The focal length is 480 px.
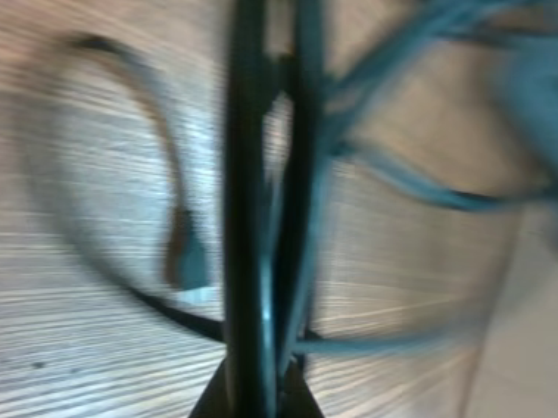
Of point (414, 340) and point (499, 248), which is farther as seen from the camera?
point (499, 248)

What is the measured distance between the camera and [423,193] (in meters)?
0.490

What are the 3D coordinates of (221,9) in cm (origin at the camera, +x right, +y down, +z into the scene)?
(-3.0, -10.2, 24.3)

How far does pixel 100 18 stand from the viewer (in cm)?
19.5

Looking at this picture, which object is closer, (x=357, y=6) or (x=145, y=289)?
(x=145, y=289)

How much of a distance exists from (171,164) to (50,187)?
0.062m

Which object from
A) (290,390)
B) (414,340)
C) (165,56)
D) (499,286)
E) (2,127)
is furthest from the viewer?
(499,286)

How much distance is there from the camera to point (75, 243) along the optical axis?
0.209m

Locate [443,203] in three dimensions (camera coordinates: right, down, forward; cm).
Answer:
(18.5, -0.6, 54.3)

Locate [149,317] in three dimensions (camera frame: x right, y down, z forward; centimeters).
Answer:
(-6.9, 5.8, 25.2)

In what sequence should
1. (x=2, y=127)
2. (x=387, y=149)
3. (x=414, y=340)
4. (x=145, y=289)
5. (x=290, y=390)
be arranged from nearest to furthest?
(x=290, y=390)
(x=2, y=127)
(x=145, y=289)
(x=387, y=149)
(x=414, y=340)

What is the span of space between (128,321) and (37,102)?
0.117m

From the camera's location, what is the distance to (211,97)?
0.819 ft

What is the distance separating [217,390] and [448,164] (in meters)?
0.492

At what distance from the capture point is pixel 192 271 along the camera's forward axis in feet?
0.880

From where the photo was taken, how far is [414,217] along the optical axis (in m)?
0.487

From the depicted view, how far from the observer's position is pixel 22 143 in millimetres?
182

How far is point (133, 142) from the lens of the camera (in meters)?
0.220

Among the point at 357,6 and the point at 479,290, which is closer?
the point at 357,6

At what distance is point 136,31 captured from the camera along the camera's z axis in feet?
0.683

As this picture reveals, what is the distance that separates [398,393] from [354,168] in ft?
1.099

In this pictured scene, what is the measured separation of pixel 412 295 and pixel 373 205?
16.8 cm

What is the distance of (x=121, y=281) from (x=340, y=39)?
212mm
